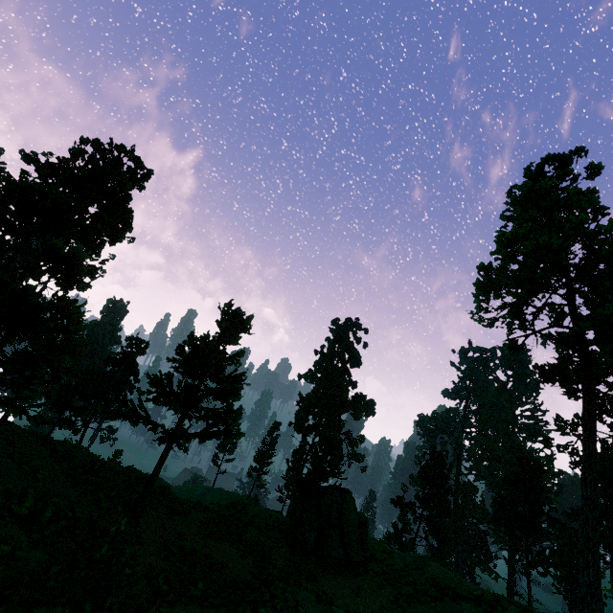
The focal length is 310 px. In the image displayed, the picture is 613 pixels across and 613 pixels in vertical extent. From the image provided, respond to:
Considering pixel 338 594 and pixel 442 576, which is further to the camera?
pixel 442 576

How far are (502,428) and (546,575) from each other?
27.2 metres

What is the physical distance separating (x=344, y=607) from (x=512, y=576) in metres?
78.3

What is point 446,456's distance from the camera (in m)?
48.6

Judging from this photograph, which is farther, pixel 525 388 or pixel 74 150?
pixel 525 388

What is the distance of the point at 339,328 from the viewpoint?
212 ft

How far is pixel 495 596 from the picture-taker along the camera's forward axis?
1497 centimetres

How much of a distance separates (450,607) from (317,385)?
4352cm

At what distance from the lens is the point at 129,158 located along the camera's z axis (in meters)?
27.3

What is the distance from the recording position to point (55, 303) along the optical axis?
27.3 ft

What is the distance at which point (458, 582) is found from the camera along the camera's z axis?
15.9 m

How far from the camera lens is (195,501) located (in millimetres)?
20484

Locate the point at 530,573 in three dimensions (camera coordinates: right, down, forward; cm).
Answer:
(2983, 3557, 4088)

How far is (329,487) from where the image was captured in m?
18.7

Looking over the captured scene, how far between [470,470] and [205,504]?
3014 inches

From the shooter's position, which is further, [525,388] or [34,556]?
[525,388]

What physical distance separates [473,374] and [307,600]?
77437 millimetres

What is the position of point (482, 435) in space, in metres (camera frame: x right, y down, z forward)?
(42.47, 31.13, 74.06)

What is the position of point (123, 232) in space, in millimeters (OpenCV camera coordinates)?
(-16214, -6562, 27094)

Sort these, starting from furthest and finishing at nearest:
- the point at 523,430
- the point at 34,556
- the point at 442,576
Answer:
the point at 523,430, the point at 442,576, the point at 34,556

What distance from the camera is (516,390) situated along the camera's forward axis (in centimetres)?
7912

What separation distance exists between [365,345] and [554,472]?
175ft

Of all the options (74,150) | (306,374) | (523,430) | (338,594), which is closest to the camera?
(338,594)
